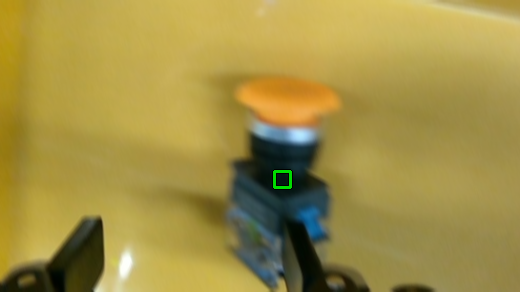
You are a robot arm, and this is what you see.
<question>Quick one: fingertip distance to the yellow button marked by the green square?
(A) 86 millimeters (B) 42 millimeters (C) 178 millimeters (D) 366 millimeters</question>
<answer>(B)</answer>
